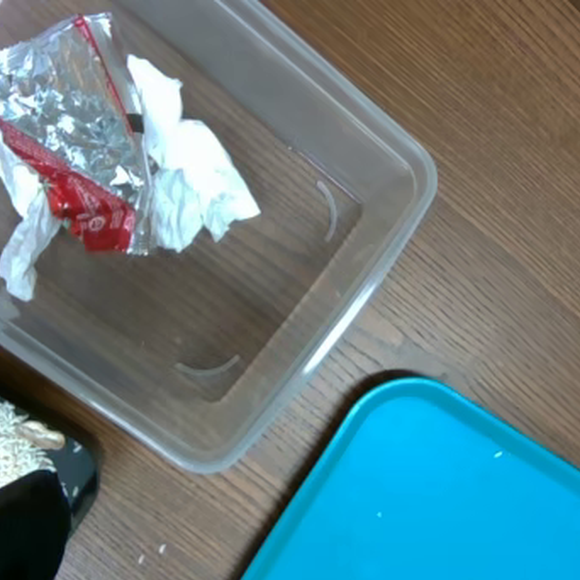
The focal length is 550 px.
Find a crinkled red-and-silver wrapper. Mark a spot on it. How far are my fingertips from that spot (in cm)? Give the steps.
Where the fingertips would meet: pixel (326, 501), depth ≈ 9.5 cm
Crinkled red-and-silver wrapper: pixel (51, 85), depth ≈ 27.1 cm
Forward = object depth - fingertip depth = 27.1 - 9.5 = 17.6 cm
Right of the fingertips ≈ -13.8 cm
Down from the fingertips ≈ -14.3 cm
Straight-line distance = √(forward² + right² + down²) = √(17.6² + (-13.8)² + (-14.3)²) = 26.5 cm
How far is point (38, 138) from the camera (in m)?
0.272
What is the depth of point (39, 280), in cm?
32.5
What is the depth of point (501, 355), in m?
0.375
